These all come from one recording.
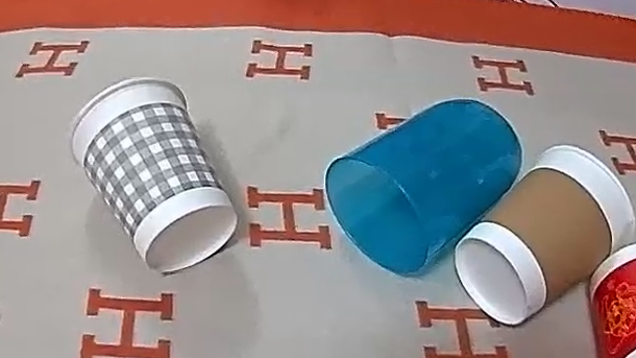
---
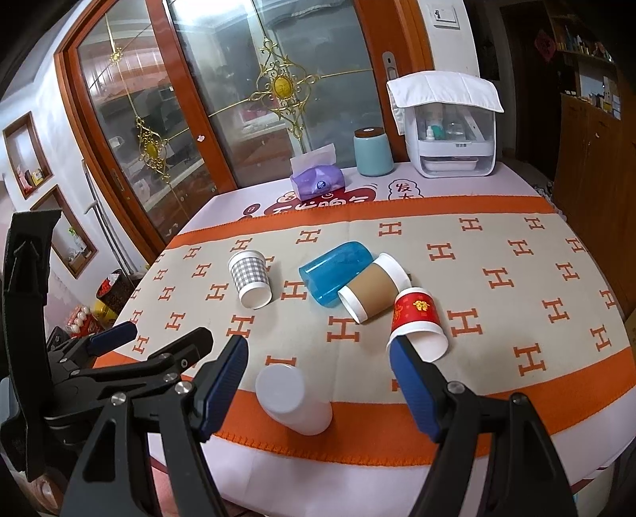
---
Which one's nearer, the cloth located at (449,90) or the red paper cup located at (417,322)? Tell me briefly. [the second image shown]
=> That would be the red paper cup.
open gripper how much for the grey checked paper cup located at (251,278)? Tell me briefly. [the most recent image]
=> 2.3 inches or so.
